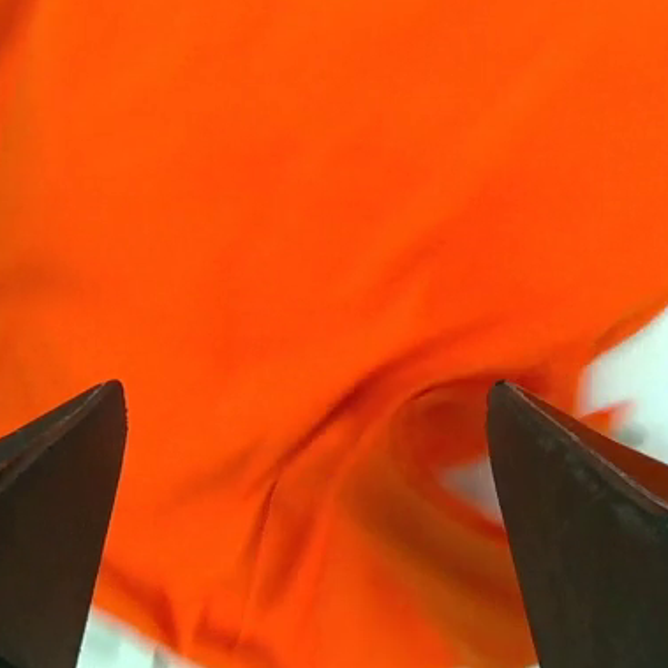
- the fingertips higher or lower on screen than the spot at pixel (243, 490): higher
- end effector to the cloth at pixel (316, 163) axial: 5.4 in
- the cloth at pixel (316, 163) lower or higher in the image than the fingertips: higher
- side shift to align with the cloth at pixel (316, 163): 0.1 in right
